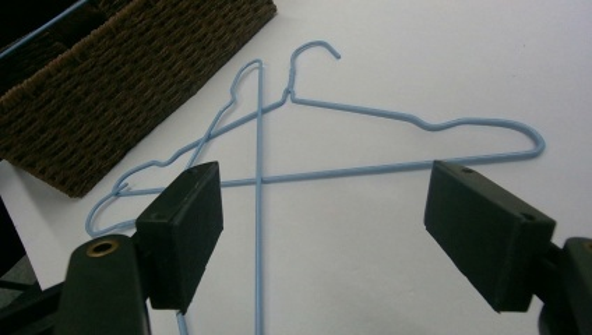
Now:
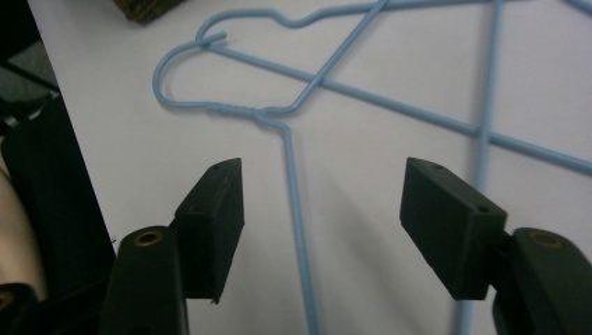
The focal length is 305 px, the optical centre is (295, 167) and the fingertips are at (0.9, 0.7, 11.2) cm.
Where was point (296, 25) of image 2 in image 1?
[167, 164]
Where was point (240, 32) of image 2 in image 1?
[137, 179]
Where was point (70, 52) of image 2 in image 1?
[35, 228]
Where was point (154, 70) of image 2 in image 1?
[88, 219]
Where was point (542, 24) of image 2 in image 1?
[291, 115]
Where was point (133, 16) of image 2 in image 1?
[73, 193]
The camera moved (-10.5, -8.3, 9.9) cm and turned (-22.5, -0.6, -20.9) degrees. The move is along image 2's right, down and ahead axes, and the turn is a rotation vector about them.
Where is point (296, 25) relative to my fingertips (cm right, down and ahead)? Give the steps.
In image 1: (167, 164)
Lens distortion: small
Corrected for the turn = (167, 164) rotated by (22.5, 0.6, 20.9) degrees = (190, -13)
Shift in x = 190 - 296 = -106 px
Pixels from centre = 190 - 295 = -105 px
Depth = (focal length × move right - pixels from centre × move ahead) / shift = (305 × (-10.5) - (-105) × 9.9) / (-106) = (-3202.5 - (-1039.5)) / (-106) = -2163 / (-106) = 20.4 cm
Right of the camera = (x - centre x) × depth / focal length = (296 - 295) × 20.4 / 305 = 0.1 cm
Down from the camera = (y - centre y) × depth / focal length = (25 - 167) × 20.4 / 305 = -9.5 cm
Offset = (right, down, depth) - fingertips = (0.1, -9.5, 20.4) - (0.9, 0.7, 11.2) = (-0.8, -10.2, 9.2) cm
If I closed now, would that point be between the fingertips? no
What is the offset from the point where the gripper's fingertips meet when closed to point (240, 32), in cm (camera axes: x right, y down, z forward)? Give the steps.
In image 1: (137, 179)
Lens distortion: small
Corrected for the turn = (137, 179) rotated by (22.5, 0.6, 20.9) degrees = (155, -7)
Shift in x = 155 - 240 = -85 px
Pixels from centre = 155 - 295 = -140 px
Depth = (focal length × move right - pixels from centre × move ahead) / shift = (305 × (-10.5) - (-140) × 9.9) / (-85) = (-3202.5 - (-1386)) / (-85) = -1816.5 / (-85) = 21.4 cm
Right of the camera = (x - centre x) × depth / focal length = (240 - 295) × 21.4 / 305 = -3.9 cm
Down from the camera = (y - centre y) × depth / focal length = (32 - 167) × 21.4 / 305 = -9.5 cm
Offset = (right, down, depth) - fingertips = (-3.9, -9.5, 21.4) - (0.9, 0.7, 11.2) = (-4.8, -10.2, 10.2) cm
If I closed now, would that point be between the fingertips? no
